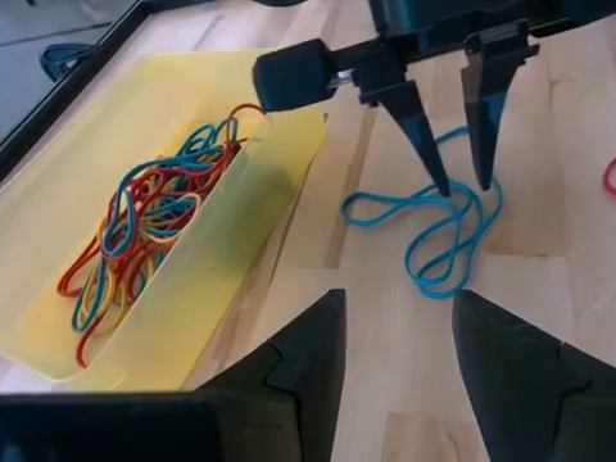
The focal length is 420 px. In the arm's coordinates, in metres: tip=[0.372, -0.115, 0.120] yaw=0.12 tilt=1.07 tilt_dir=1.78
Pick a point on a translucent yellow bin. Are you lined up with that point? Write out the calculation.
Translucent yellow bin: pixel (18, 243)
Spot straight below the gripper: (427, 430)
Gap right in the image ≈ -0.286 m
Gap up in the image ≈ 0.138 m
Image right, in the arm's axes = (cos(yaw), sin(yaw)) = (cos(0.12), sin(0.12)) = (0.993, 0.120)
Image up, in the arm's axes = (-sin(yaw), cos(yaw)) = (-0.120, 0.993)
Move = gap right × image right + gap up × image up = -0.286 × (0.993, 0.120) + 0.138 × (-0.120, 0.993) = (-0.301, 0.103) m
Goal = tip + move = (0.372, -0.115) + (-0.301, 0.103) = (0.071, -0.012) m
Distance to move = √((-0.301)² + 0.103²) = 0.318 m
Lined up (within 0.02 m)? 0.318 ≥ 0.02, so no
